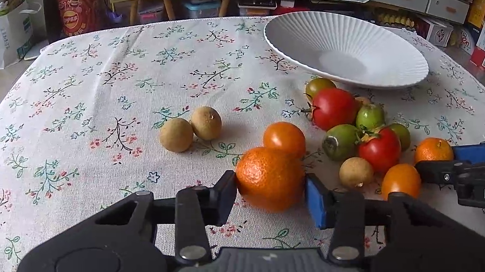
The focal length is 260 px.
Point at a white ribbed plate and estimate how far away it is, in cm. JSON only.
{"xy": [338, 47], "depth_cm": 35.3}
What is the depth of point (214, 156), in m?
0.192
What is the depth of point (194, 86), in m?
0.260
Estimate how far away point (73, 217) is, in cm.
13.2
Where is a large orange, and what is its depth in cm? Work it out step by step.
Pixel: (271, 177)
Edge pixels: (264, 209), (274, 149)
Size in the image = √((274 − 264)² + (209 − 149)²) = 61 px
Real size ≈ 3.6 cm
Distance = focal length × real size ÷ size in the image = 260 × 3.6 ÷ 61 = 15.3 cm
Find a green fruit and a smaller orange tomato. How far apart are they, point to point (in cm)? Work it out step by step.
Green fruit: at (340, 141), depth ≈ 19.3 cm
Smaller orange tomato: at (284, 137), depth ≈ 18.0 cm
Difference across the image ≈ 4.4 cm
Depth difference = 19.3 − 18.0 = 1.3 cm
Distance = √(difference across the image² + depth difference²) = √(4.4² + 1.3²) = 4.6 cm
